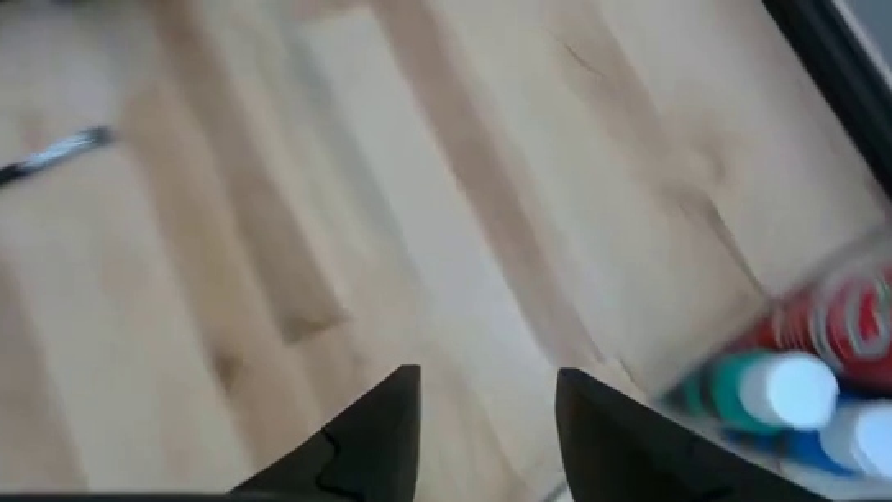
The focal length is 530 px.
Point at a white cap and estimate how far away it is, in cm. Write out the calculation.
Position in the image: (787, 386)
Edges: (781, 425), (796, 352)
Span in pixels = √((796 − 781)² + (425 − 352)²) = 75 px
Physical span ≈ 3.1 cm
Distance = focal length × physical span ÷ span in pixels = 530 × 3.1 ÷ 75 = 21.9 cm
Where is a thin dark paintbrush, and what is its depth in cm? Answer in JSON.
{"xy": [91, 138], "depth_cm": 32.9}
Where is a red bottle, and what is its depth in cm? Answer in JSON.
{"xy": [878, 320], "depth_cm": 20.9}
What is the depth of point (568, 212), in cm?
31.6
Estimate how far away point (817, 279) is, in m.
0.30
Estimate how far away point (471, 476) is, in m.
0.29
